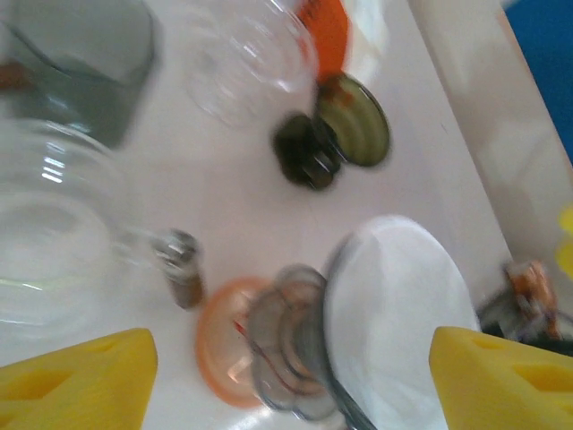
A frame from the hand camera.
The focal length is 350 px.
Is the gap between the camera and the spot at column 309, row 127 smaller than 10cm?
No
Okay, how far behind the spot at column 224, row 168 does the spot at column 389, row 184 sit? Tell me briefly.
14.8cm more distance.
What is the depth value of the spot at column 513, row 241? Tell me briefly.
Somewhere near 70.0cm.
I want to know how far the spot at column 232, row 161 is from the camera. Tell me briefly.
Roughly 34.7cm from the viewpoint.
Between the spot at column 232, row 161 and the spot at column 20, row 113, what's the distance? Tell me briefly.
Roughly 17.0cm.
